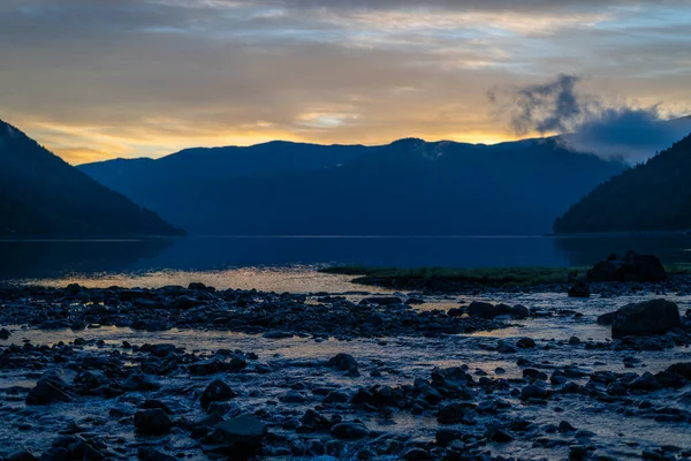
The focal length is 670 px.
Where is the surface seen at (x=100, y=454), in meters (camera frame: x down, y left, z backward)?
(4.45, 4.86, -13.31)

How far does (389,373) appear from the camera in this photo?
2116 centimetres

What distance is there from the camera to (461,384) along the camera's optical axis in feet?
62.5

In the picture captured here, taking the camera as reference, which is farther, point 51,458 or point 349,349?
point 349,349

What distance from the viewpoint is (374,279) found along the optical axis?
68.8m

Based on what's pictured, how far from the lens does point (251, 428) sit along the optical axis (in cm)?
1420

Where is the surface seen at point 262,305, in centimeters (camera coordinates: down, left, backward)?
(471, 521, -4181)

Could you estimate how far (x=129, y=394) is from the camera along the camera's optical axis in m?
18.5

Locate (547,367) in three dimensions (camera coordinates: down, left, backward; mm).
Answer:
(4442, -6578, -21797)

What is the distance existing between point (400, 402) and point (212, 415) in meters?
4.81

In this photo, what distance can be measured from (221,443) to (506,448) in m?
5.92

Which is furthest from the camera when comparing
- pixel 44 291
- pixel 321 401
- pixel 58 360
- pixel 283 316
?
pixel 44 291

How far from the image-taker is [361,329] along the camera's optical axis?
105ft

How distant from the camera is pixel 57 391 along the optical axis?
1788 centimetres

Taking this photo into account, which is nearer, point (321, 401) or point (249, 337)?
point (321, 401)

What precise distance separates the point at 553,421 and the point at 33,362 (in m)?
17.1

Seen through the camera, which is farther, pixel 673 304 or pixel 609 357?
pixel 673 304

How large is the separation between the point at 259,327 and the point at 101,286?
33120 millimetres

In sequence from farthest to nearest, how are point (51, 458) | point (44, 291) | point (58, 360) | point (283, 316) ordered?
point (44, 291) → point (283, 316) → point (58, 360) → point (51, 458)

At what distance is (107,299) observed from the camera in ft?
152

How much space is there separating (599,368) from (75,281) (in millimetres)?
56863

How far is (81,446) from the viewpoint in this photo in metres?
13.4

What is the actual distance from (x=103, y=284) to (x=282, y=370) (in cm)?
4654
